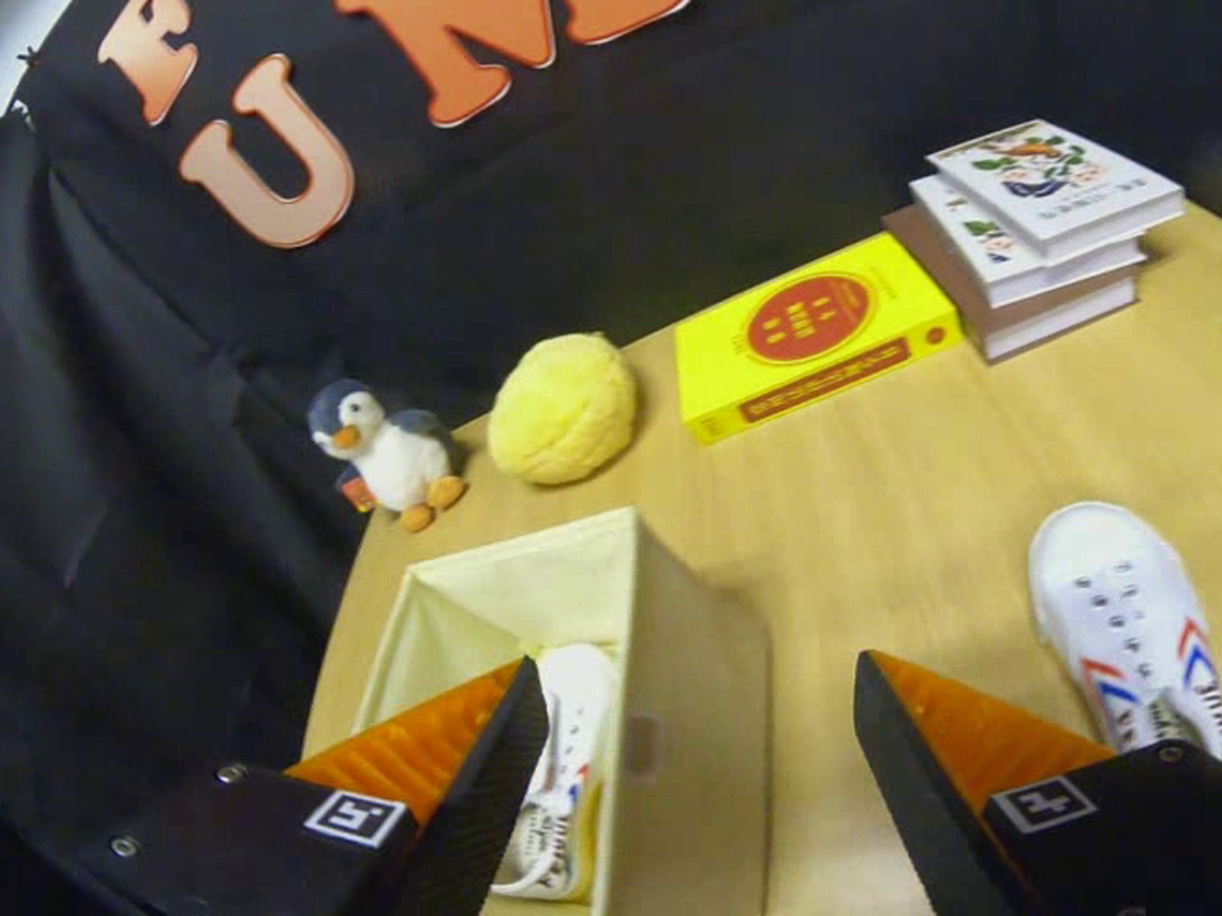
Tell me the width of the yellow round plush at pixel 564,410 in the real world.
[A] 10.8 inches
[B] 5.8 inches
[B]
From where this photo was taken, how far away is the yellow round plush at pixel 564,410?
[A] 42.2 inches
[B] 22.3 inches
[B]
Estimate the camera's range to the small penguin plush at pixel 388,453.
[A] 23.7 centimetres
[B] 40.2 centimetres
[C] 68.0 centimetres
[C]
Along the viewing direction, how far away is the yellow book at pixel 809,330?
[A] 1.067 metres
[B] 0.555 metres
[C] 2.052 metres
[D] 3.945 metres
[B]
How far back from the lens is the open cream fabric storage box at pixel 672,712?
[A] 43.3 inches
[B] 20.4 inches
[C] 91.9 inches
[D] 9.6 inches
[D]
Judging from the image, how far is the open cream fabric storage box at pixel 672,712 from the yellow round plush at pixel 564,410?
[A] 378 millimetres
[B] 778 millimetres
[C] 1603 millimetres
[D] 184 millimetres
[A]
